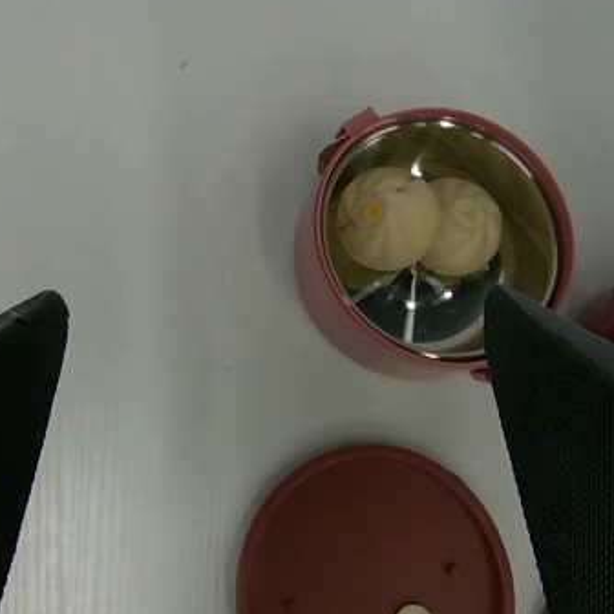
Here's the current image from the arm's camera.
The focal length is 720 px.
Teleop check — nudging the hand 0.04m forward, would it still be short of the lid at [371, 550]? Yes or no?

No.

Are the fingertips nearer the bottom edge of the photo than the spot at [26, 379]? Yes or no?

No.

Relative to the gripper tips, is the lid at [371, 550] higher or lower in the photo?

Lower.

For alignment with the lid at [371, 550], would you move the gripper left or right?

Right.

